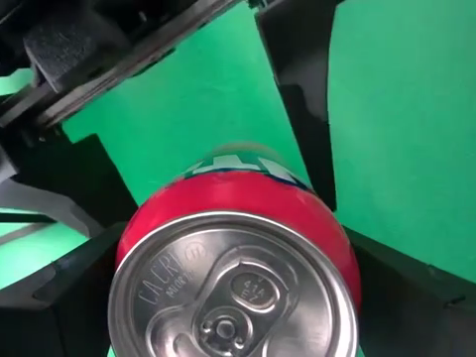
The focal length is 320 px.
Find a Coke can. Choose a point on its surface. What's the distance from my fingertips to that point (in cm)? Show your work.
Where the fingertips would meet: pixel (229, 237), depth ~ 11.0 cm
Coke can: pixel (237, 279), depth ~ 6.8 cm
Ahead = object depth - fingertip depth = 6.8 - 11.0 = -4.2 cm
Right of the fingertips ~ -0.2 cm
Down from the fingertips ~ 0.2 cm
Straight-line distance = sqrt(ahead**2 + right**2 + down**2) = sqrt((-4.2)**2 + (-0.2)**2 + 0.2**2) = 4.2 cm
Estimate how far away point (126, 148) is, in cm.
38.4
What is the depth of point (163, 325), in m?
0.072
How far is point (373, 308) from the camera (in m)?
0.080
